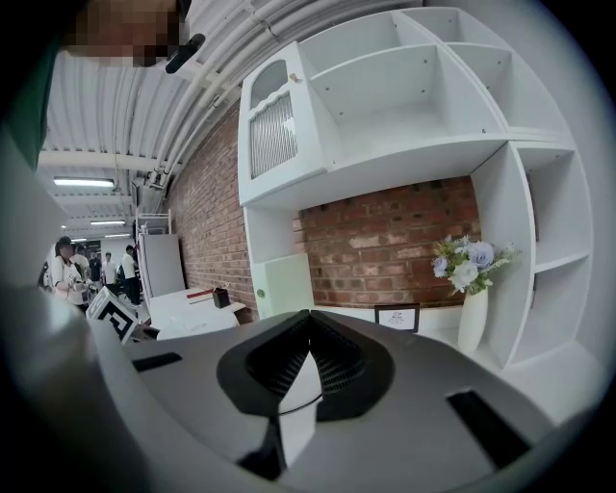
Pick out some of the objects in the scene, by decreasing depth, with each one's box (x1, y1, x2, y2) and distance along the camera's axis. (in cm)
1. black pen holder: [213, 288, 230, 308]; 89.6 cm
2. black picture frame: [374, 303, 421, 333]; 45.5 cm

